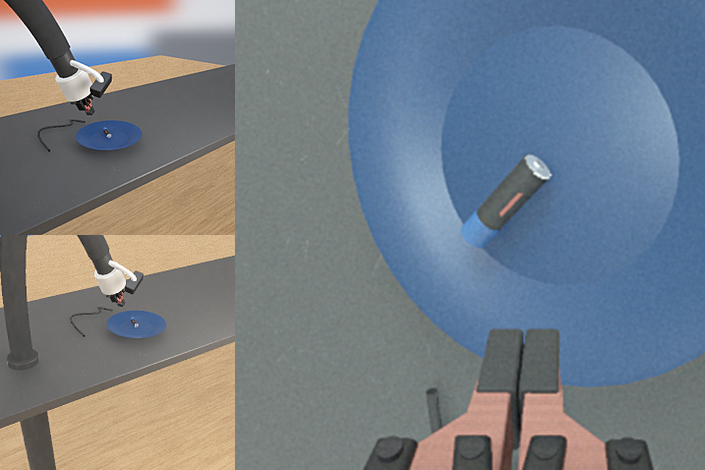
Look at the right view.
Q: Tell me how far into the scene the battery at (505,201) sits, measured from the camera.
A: 19.5 cm
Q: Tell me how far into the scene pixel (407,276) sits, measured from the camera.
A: 23.9 cm
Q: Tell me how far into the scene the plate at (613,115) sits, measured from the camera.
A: 17.2 cm
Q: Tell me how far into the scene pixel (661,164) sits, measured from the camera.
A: 16.6 cm
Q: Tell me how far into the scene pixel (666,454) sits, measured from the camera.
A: 20.5 cm
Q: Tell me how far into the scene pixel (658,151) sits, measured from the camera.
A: 16.5 cm
